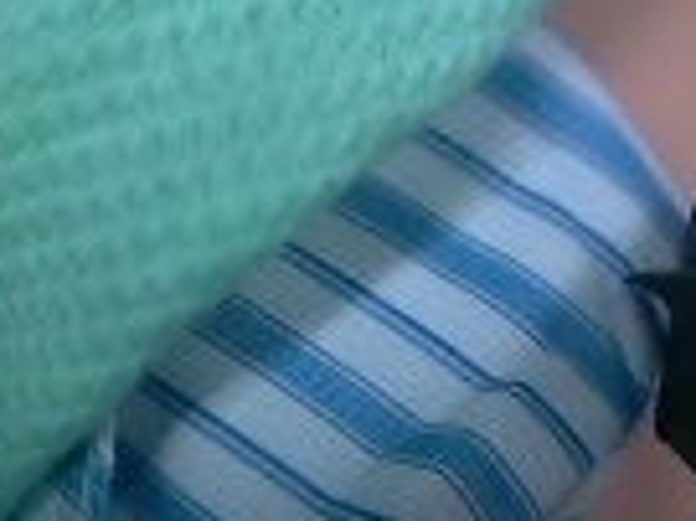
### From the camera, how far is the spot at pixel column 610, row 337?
About 10.5 cm.

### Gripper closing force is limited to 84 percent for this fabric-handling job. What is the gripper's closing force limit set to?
84 percent

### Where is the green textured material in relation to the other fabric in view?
The green textured material is to the upper left of the striped cloth, right up against it.

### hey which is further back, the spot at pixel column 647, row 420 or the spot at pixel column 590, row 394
The spot at pixel column 647, row 420.

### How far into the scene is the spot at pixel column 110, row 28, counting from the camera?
About 8.5 cm.

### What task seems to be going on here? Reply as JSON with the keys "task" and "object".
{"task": "handling or picking up fabric", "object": "cloth"}

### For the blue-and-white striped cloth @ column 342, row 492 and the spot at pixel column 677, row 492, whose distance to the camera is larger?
The spot at pixel column 677, row 492.

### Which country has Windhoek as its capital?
Windhoek is the capital of Namibia.

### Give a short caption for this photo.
Close-up of striped cloth beside green textured fabric

